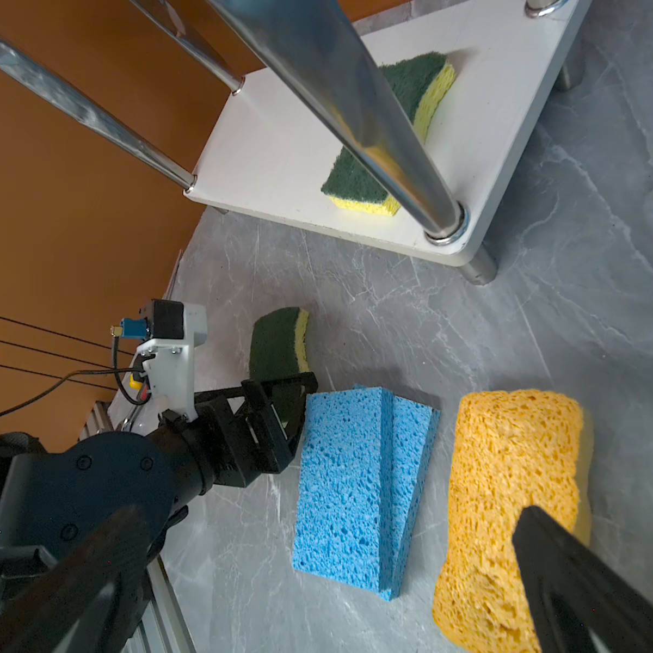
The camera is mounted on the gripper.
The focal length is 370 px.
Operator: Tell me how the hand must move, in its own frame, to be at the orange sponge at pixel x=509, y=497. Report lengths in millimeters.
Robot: right 81 mm, down 56 mm, forward 52 mm
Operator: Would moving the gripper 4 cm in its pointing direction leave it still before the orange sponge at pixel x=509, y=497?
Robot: yes
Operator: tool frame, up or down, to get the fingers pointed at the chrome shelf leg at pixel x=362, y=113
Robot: up
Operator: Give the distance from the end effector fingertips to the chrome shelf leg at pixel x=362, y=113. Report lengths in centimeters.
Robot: 15.6 cm
